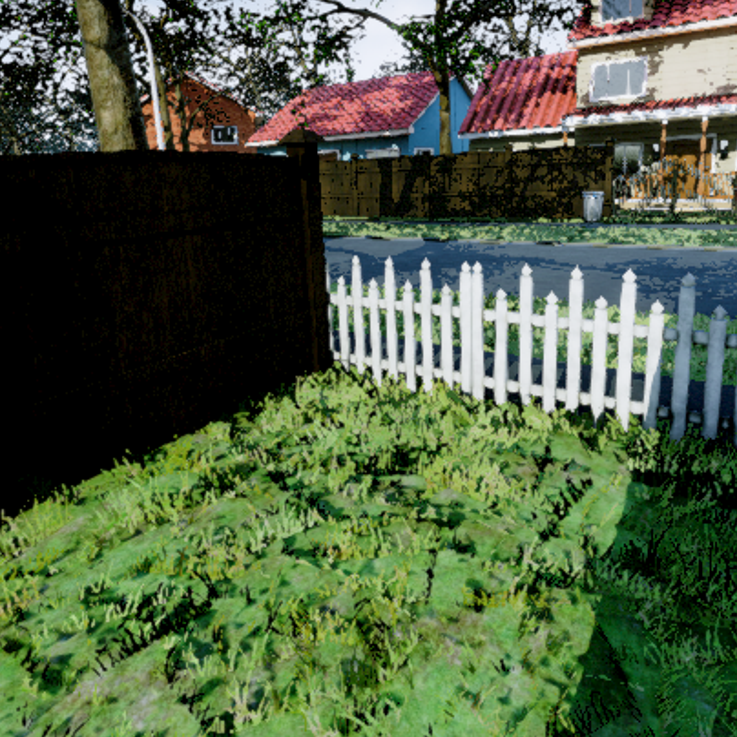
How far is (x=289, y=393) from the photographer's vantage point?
5048 mm

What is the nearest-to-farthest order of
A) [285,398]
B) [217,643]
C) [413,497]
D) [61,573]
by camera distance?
1. [217,643]
2. [61,573]
3. [413,497]
4. [285,398]

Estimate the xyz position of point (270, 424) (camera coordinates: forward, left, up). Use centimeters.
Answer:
(474, 78, -41)

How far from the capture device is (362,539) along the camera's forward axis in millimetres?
3228

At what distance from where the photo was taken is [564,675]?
7.75ft

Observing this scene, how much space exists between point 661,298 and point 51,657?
29.3ft

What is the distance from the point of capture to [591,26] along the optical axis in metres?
20.4

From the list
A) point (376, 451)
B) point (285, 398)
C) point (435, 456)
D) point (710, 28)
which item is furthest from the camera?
point (710, 28)

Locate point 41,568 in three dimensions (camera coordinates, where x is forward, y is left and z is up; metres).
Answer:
(3.09, 1.64, -0.98)

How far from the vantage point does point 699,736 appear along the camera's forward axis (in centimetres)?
205

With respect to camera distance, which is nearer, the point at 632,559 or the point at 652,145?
the point at 632,559

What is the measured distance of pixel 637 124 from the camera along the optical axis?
2070cm

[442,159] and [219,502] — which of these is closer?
[219,502]

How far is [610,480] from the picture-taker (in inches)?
148

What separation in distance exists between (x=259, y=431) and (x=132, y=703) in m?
2.39

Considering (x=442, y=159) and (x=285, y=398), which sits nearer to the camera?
(x=285, y=398)

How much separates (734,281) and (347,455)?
873 cm

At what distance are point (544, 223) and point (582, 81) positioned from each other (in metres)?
6.94

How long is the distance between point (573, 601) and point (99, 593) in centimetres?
218

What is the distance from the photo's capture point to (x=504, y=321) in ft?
15.3

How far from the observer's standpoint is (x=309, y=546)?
319 centimetres

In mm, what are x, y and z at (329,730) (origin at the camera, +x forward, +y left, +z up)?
(2194, 135, -1234)

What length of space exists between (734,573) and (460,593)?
3.96ft
